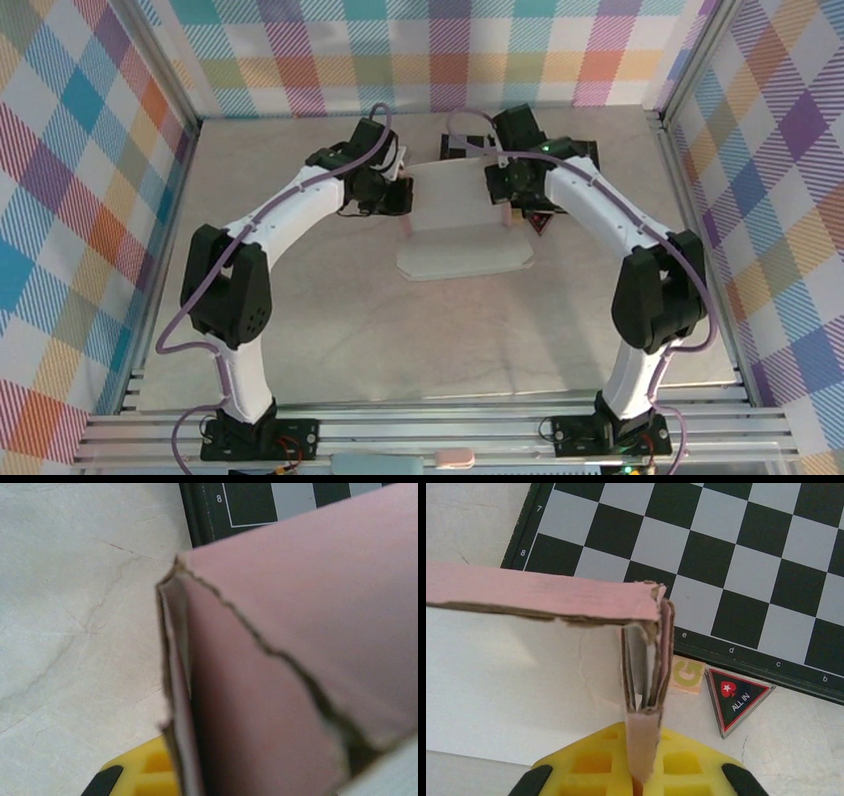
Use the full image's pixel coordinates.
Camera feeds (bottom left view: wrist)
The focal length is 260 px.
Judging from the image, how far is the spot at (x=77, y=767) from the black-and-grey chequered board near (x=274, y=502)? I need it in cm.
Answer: Around 25cm.
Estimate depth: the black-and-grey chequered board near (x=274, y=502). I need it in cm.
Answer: Roughly 19cm from the viewpoint.
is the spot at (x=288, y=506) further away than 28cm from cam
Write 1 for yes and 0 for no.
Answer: 0
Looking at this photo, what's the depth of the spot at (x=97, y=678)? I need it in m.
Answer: The spot at (x=97, y=678) sits about 0.19m away.
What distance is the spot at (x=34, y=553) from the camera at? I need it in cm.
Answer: Somewhere near 18cm.
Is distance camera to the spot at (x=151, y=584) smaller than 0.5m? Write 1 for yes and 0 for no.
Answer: 1
